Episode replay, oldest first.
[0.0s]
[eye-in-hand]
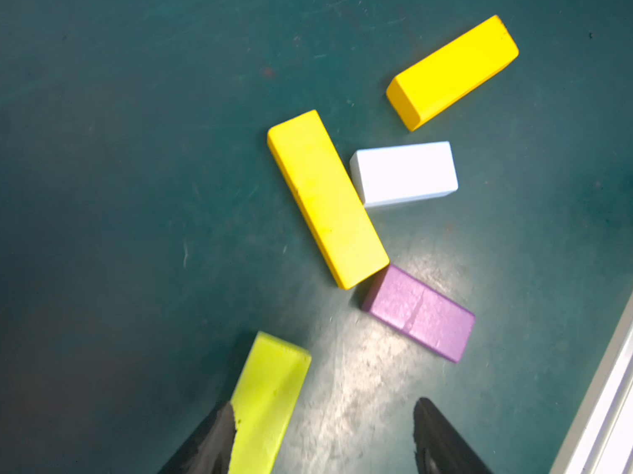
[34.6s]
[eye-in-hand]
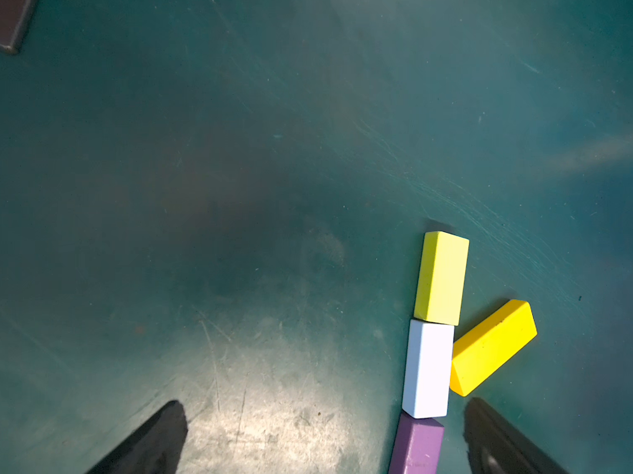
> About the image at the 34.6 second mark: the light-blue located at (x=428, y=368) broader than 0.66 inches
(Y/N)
Y.
